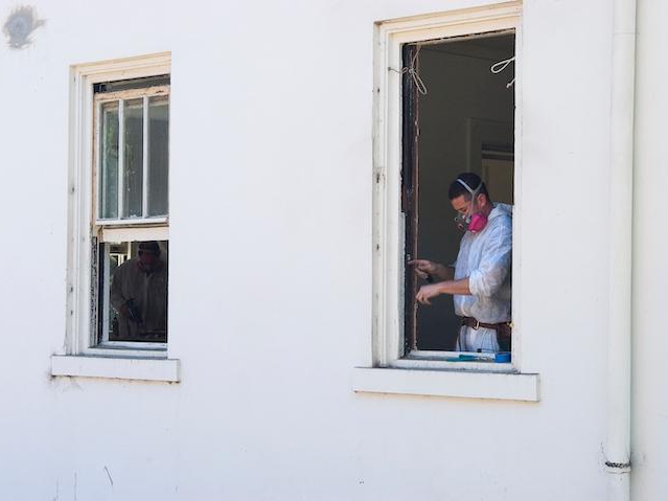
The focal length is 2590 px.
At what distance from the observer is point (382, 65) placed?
1415 cm

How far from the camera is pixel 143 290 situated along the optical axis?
18331 millimetres

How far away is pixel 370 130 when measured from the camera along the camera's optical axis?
46.1 ft

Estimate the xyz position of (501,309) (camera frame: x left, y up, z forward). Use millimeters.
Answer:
(-895, -313, 13842)

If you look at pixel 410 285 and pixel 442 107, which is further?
pixel 442 107

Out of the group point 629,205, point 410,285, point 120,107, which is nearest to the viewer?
point 629,205

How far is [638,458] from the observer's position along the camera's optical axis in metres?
12.1

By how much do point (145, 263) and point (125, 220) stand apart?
1.67 m

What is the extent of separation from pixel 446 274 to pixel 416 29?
1434 millimetres

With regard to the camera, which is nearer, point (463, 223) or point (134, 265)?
point (463, 223)

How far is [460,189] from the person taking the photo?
46.9ft

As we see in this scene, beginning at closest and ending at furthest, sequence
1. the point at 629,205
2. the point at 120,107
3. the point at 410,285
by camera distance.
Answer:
1. the point at 629,205
2. the point at 410,285
3. the point at 120,107

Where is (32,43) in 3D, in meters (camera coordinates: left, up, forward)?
(2.02, 1.39, 17.36)

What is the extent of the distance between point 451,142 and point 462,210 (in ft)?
19.8

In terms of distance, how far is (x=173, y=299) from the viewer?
15.8 m

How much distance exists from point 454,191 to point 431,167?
18.7 ft

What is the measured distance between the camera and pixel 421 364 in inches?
544

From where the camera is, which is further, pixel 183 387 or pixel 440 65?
pixel 440 65

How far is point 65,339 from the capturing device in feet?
55.5

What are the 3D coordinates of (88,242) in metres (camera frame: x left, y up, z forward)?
(1.63, 0.06, 17.17)

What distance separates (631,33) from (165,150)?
5287 mm

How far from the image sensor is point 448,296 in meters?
18.2

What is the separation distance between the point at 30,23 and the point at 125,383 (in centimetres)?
274
